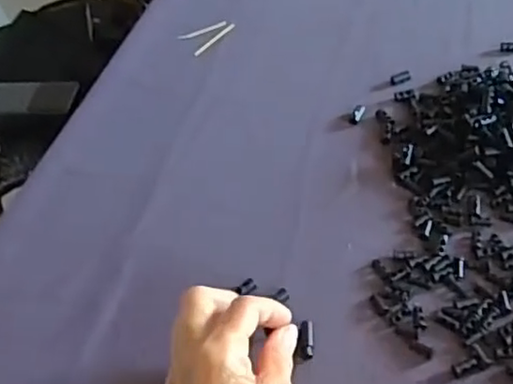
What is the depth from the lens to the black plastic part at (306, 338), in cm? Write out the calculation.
Edges: (305, 320), (305, 361)
Physical size across the view ≈ 2.7 cm
Apparent size = 361 − 320 = 41 px
Focal length ≈ 630 px
Distance = focal length × physical size ÷ apparent size = 630 × 2.7 ÷ 41 = 41.5 cm
